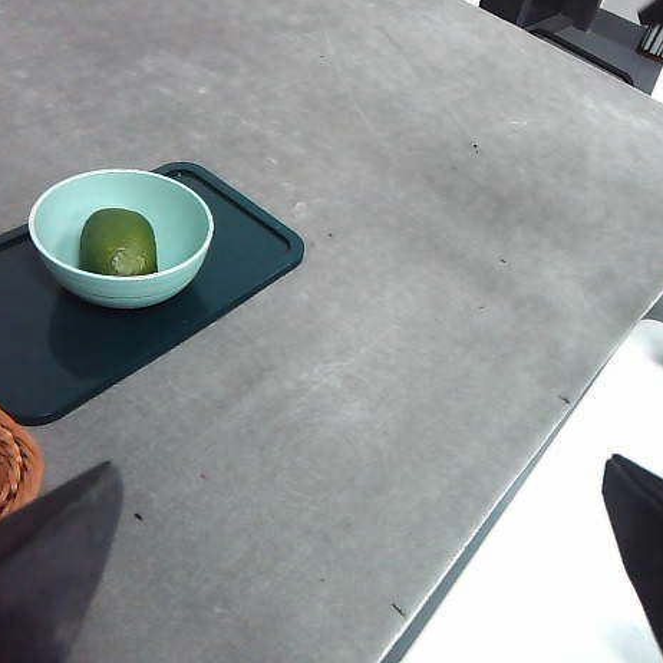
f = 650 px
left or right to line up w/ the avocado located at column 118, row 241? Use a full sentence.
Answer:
Aligning the TCP with the avocado located at column 118, row 241 requires a shift to the left.
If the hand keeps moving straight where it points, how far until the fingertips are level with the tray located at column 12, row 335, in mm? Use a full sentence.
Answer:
The tray located at column 12, row 335 lies ahead of the gripper tips, along the gripper axis, by 306 mm.
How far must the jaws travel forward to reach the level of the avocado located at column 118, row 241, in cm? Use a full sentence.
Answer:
Looking down the gripper's axis, the fingertips are behind the avocado located at column 118, row 241 by 35.2 cm.
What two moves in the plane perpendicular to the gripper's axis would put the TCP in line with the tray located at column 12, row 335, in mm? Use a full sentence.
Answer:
To center the tray located at column 12, row 335 on the tool axis, the gripper moves 240 mm to the left and 94 mm down.
